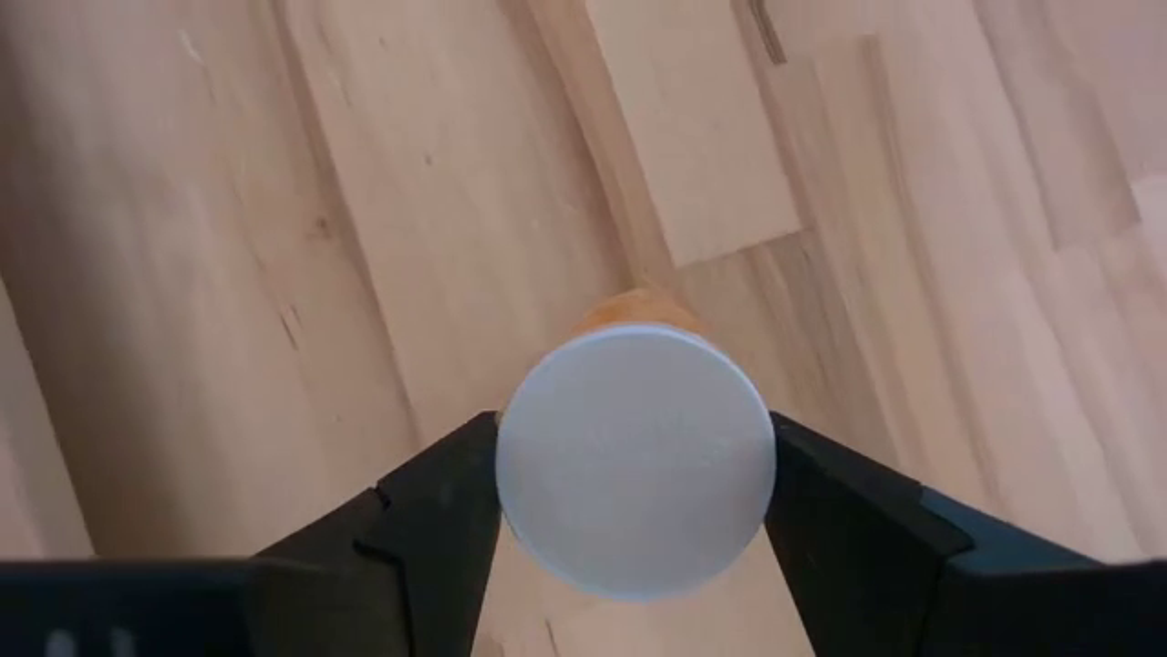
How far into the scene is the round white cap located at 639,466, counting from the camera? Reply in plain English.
Close to 8.8 cm.
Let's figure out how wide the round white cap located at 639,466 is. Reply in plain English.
4.2 cm or so.
